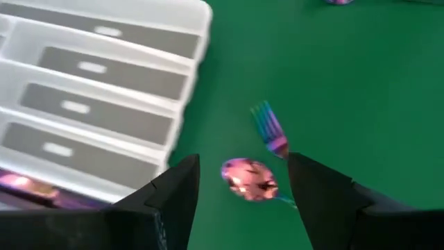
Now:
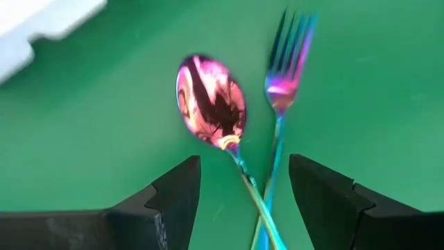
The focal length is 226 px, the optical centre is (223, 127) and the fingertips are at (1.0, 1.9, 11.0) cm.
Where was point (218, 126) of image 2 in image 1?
[262, 188]
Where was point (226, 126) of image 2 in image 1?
[266, 185]
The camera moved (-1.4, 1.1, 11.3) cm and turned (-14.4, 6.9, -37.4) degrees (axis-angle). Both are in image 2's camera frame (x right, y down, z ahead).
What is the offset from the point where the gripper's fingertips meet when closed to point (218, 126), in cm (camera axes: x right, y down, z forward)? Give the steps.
Same point in image 1: (262, 188)
Lens distortion: small
Without the rotation = (262, 188) rotated by (14.4, -6.9, 37.4) degrees = (210, 135)
Disparity in y = 135 - 126 = 9 px, too small to triangulate
Depth ≈ 15.4 cm
Right of the camera = (x - centre x) × depth / focal length = (218 - 223) × 15.4 / 226 = -0.3 cm
Down from the camera = (y - centre y) × depth / focal length = (126 - 127) × 15.4 / 226 = -0.1 cm
Offset = (right, down, depth) - fingertips = (-0.3, -0.1, 15.4) - (1.0, 1.9, 11.0) = (-1.3, -2.0, 4.4) cm
Between the fingers? no
